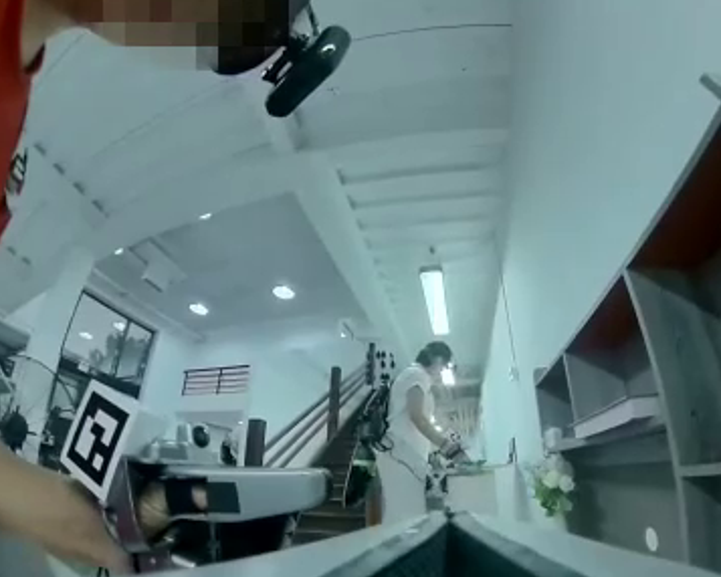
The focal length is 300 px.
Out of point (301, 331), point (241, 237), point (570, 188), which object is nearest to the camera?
point (570, 188)

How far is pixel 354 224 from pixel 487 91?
4.509 feet

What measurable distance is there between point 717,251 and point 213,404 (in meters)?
5.250

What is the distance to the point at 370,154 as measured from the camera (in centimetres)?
184.1

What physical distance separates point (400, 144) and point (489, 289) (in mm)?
1738

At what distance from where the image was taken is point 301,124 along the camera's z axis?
1948 mm

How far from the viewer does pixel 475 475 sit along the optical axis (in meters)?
1.430

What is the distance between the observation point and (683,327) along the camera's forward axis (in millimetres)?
244

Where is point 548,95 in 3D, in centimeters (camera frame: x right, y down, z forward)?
(61.6, -74.8, 93.1)

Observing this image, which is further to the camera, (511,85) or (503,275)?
(503,275)

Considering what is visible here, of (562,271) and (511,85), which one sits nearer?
(562,271)

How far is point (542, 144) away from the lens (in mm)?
1063

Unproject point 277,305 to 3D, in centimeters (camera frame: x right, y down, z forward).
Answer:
(-104.3, 19.5, 397.2)

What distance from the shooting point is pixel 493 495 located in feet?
4.405

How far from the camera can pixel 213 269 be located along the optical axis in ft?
11.511

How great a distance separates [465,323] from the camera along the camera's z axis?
12.100 feet

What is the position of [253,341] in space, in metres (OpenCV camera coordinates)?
(-1.586, 0.731, 4.530)

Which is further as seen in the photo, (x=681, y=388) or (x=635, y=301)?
(x=635, y=301)

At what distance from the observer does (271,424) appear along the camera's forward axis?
3742mm

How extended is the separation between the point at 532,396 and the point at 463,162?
5.292 ft

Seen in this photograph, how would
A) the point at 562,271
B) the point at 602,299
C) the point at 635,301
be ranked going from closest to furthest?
the point at 635,301
the point at 602,299
the point at 562,271

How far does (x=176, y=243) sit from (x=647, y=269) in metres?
3.778

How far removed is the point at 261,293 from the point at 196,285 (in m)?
0.829
